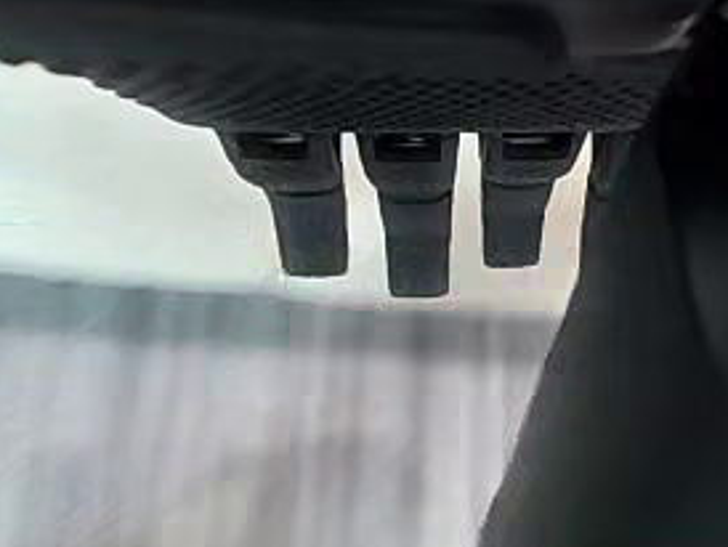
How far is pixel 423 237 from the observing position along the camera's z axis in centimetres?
16.3

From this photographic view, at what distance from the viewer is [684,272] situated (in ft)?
0.218

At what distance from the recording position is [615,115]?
8.3cm

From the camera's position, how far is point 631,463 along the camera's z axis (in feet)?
0.243

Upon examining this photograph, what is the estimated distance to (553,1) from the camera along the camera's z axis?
0.061m

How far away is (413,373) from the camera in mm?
740

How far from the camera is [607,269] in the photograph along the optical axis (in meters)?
0.076

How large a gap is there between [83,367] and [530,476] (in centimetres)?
67.5

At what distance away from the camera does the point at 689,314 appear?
0.219ft

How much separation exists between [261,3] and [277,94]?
0.019 metres

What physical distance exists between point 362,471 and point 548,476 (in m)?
0.654

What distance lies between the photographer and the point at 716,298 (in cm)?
6.4

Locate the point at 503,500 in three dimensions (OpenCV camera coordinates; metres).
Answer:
(0.017, 0.027, 0.098)

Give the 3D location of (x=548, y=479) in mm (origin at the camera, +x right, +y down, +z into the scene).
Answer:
(20, 22, 86)

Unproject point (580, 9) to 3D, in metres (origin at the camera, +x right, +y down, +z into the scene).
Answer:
(0.017, -0.021, 0.062)
